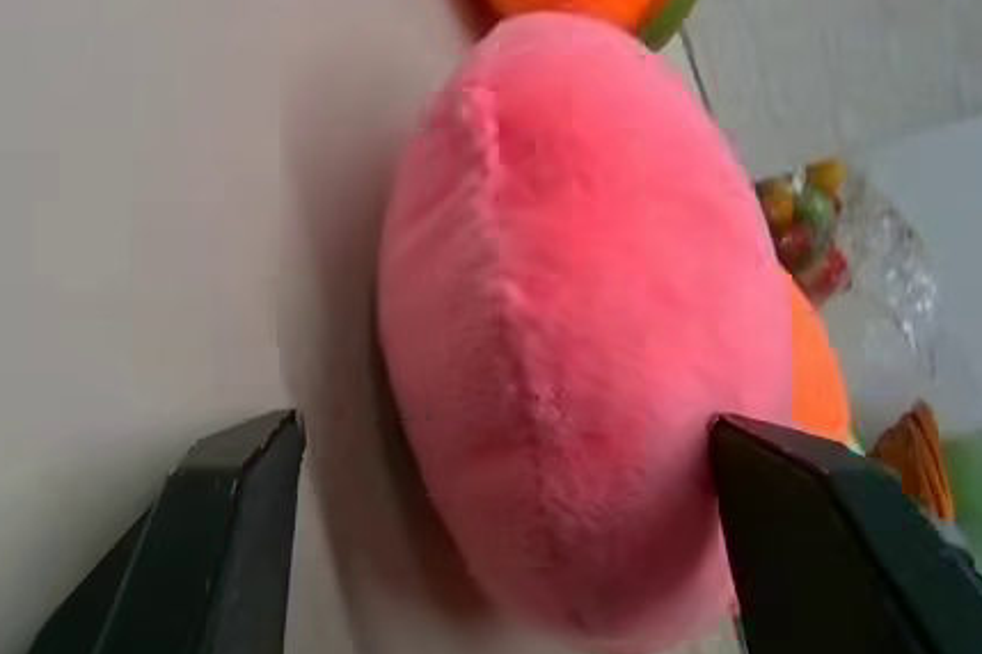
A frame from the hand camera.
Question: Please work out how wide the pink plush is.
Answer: Roughly 55 millimetres.

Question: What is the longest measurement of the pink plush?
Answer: Roughly 79 millimetres.

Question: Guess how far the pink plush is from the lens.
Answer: Roughly 101 millimetres.

